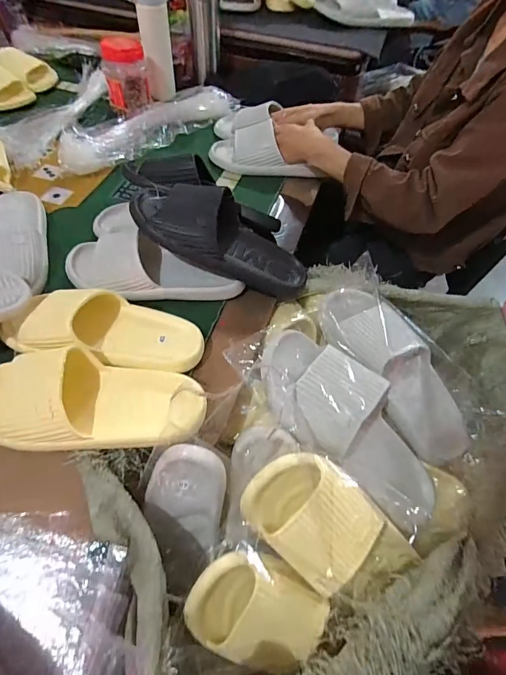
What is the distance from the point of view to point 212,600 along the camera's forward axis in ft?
1.287

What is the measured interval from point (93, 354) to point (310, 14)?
1.113m

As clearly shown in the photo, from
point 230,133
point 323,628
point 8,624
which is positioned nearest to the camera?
point 8,624

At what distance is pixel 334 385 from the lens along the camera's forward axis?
1.553 ft

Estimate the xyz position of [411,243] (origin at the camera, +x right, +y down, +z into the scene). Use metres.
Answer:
(0.319, -0.190, 0.777)

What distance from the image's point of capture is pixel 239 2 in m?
1.037

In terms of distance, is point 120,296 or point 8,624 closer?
point 8,624

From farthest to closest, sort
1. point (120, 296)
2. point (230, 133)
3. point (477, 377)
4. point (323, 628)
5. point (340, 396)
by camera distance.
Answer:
point (230, 133) > point (477, 377) > point (120, 296) > point (340, 396) > point (323, 628)

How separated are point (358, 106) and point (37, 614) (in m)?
0.984

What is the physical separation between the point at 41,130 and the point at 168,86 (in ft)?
1.030

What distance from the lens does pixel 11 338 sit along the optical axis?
0.500 metres

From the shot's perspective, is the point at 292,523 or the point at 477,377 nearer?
the point at 292,523

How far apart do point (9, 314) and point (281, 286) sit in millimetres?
367

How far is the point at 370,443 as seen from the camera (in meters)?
0.506

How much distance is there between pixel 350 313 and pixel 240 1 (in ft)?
3.345

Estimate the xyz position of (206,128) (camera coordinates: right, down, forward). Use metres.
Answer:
(-0.105, -0.468, 0.861)

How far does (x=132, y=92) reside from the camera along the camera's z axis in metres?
0.844

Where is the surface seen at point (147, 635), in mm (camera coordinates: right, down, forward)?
(-94, 265, 354)

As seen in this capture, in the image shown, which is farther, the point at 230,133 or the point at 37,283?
the point at 230,133

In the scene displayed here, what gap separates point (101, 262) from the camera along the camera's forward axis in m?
0.589

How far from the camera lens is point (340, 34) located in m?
1.028

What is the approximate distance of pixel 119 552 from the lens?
15.48 inches

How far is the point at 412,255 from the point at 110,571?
0.735 m
